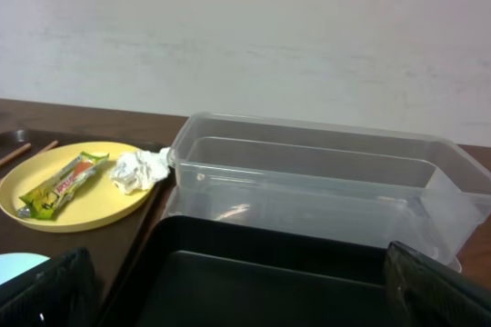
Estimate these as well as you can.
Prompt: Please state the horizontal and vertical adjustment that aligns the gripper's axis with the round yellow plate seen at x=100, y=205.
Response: left 16.0 centimetres, down 12.4 centimetres

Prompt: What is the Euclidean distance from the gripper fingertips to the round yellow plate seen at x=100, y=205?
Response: about 30.4 centimetres

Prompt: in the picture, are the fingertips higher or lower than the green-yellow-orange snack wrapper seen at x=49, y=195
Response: lower

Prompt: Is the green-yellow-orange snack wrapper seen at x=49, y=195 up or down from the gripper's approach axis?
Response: down

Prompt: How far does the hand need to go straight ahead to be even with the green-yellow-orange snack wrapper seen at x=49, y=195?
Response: about 22.1 centimetres

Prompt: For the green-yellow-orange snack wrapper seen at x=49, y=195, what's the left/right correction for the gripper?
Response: left 21.4 centimetres

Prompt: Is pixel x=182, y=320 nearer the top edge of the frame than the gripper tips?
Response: no

